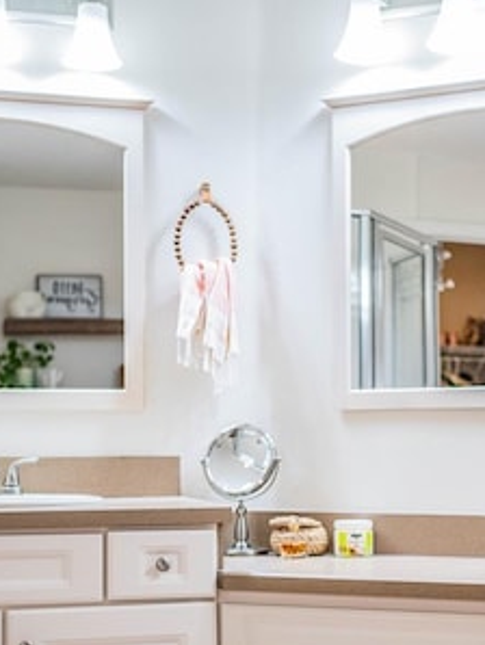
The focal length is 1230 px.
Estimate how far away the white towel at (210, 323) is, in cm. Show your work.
Edge pixels: (217, 259), (216, 389)
Actual span ≈ 31.6 cm
Apparent span = √((217 − 216)² + (389 − 259)²) = 130 px
Depth = focal length × actual span ÷ apparent span = 1230 × 31.6 ÷ 130 = 299.0 cm
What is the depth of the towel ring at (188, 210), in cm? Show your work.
Edge pixels: (207, 182), (179, 269)
Actual span ≈ 22.8 cm
Apparent span = √((207 − 179)² + (269 − 182)²) = 91 px
Depth = focal length × actual span ÷ apparent span = 1230 × 22.8 ÷ 91 = 308.2 cm
